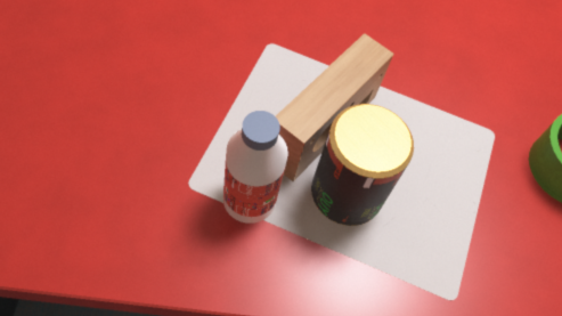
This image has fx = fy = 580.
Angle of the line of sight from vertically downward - 30 deg
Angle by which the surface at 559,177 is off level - 90 deg
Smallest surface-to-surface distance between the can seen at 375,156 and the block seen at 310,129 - 10 millimeters
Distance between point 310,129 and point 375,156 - 73 millimeters
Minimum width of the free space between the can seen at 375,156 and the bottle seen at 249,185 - 35 millimeters
